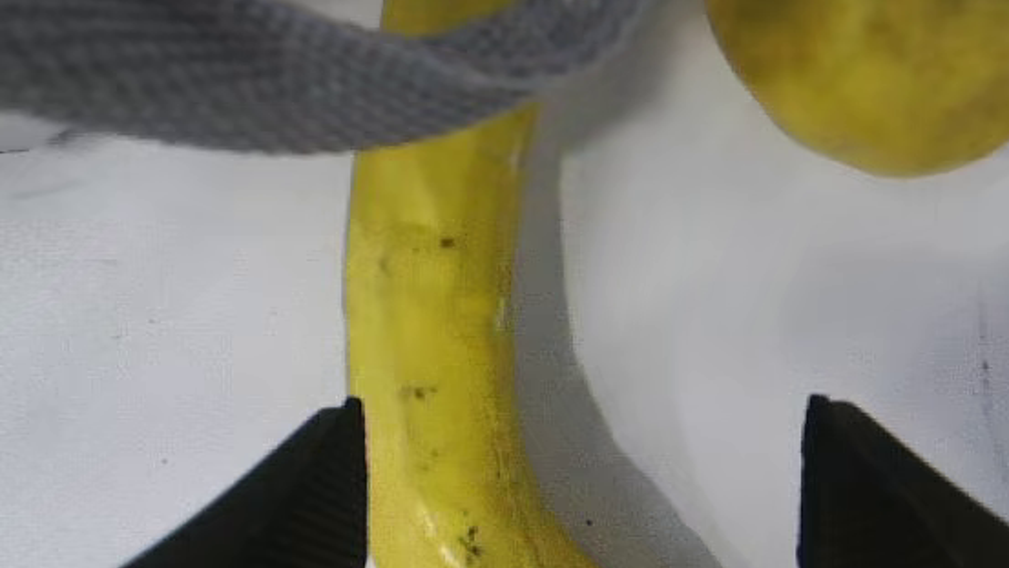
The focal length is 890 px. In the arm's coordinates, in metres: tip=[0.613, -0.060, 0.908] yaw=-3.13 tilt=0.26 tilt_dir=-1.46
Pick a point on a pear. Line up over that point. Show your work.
Pear: at (913, 17)
Spot straight below the gripper: (582, 313)
Offset right in the picture: about 0.054 m
Offset up in the picture: about 0.061 m
Picture right, in the arm's axes = (cos(yaw), sin(yaw)) = (cos(-3.13), sin(-3.13)) = (-1.000, -0.012)
Picture up, in the arm's axes = (-sin(yaw), cos(yaw)) = (0.012, -1.000)
Move = offset right * picture right + offset up * picture up = 0.054 * (-1.000, -0.012) + 0.061 * (0.012, -1.000) = (-0.053, -0.062) m
Target = tip + move = (0.613, -0.060) + (-0.053, -0.062) = (0.560, -0.122) m
Length of the move = sqrt((-0.053)^2 + (-0.062)^2) = 0.082 m
Lined up already (within 0.02 m)? 0.082 >= 0.02, so no
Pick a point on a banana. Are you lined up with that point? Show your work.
Banana: at (447, 399)
Spot straight below the gripper: (582, 313)
Offset right in the picture: about -0.027 m
Offset up in the picture: about -0.010 m
Picture right, in the arm's axes = (cos(yaw), sin(yaw)) = (cos(-3.13), sin(-3.13)) = (-1.000, -0.012)
Picture up, in the arm's axes = (-sin(yaw), cos(yaw)) = (0.012, -1.000)
Move = offset right * picture right + offset up * picture up = -0.027 * (-1.000, -0.012) + (-0.010) * (0.012, -1.000) = (0.027, 0.010) m
Target = tip + move = (0.613, -0.060) + (0.027, 0.010) = (0.640, -0.050) m
Length of the move = sqrt(0.027^2 + 0.010^2) = 0.029 m
Lined up (within 0.02 m)? 0.029 >= 0.02, so no
